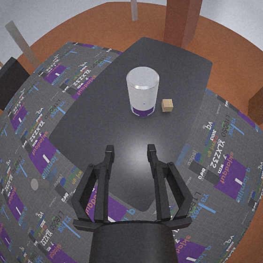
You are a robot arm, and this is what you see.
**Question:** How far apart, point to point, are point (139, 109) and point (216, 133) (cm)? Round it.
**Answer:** 23 centimeters

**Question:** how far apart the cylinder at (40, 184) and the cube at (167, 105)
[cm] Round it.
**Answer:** 40 centimeters

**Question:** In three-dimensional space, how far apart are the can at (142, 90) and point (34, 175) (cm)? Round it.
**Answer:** 40 centimeters

